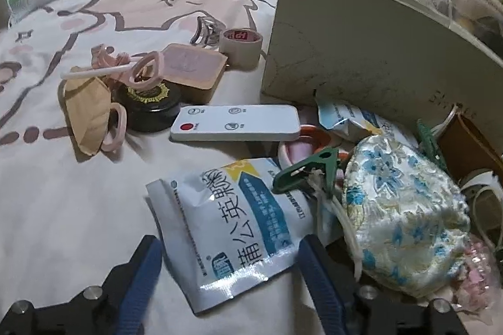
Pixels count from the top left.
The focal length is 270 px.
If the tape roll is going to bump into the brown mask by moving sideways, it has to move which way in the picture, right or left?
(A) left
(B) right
(A)
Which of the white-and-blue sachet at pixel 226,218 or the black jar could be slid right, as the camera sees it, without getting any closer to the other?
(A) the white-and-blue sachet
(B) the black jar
(A)
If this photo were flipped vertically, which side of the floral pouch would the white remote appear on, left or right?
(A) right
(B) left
(B)
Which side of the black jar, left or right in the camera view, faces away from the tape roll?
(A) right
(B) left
(B)
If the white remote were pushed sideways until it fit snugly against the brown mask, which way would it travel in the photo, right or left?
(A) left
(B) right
(A)
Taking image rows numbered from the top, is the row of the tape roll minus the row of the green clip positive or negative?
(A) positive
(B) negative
(B)
